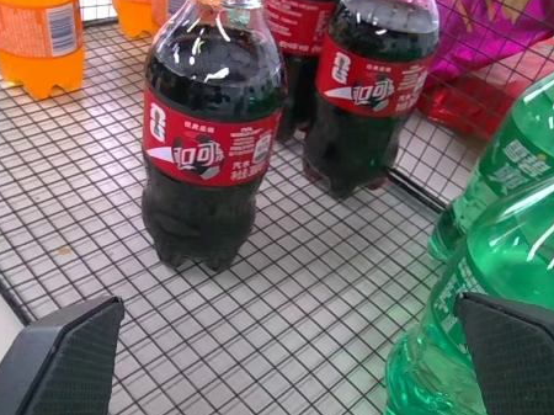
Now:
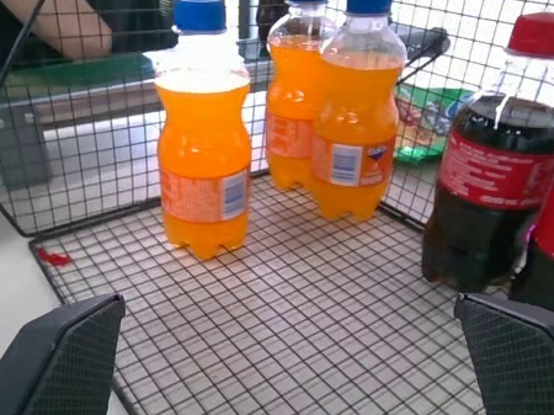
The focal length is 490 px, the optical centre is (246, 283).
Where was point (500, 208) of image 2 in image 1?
[297, 54]
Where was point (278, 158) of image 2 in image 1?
[123, 2]
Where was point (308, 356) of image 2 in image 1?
[126, 183]
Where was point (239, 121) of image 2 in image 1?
out of view
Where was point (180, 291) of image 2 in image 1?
[11, 126]
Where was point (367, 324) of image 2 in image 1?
hidden
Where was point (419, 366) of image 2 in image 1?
hidden
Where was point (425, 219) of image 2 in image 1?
hidden
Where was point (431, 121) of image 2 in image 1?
out of view
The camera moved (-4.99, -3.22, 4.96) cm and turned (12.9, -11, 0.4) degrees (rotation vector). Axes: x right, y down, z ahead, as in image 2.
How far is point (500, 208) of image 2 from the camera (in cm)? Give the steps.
Same point in image 1: (297, 54)
Lens distortion: small
Without the rotation = (297, 54) rotated by (-12.9, 11, -0.4) degrees = (387, 171)
Disparity in x = 387 - 500 = -113 px
Pixels from centre = 387 - 246 = 141 px
Depth = (focal length * move right - pixels from centre * move ahead) / disparity = (490 * (-4.99) - 141 * 4.96) / (-113) = (-2445.1 - 699.36) / (-113) = -3144.46 / (-113) = 27.8 cm
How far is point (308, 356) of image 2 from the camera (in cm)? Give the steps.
Same point in image 1: (126, 183)
Lens distortion: small
Without the rotation = (126, 183) rotated by (-12.9, 11, -0.4) degrees = (224, 297)
Disparity in x = 224 - 308 = -84 px
Pixels from centre = 224 - 246 = -22 px
Depth = (focal length * move right - pixels from centre * move ahead) / disparity = (490 * (-4.99) - (-22) * 4.96) / (-84) = (-2445.1 - (-109.12)) / (-84) = -2335.98 / (-84) = 27.8 cm
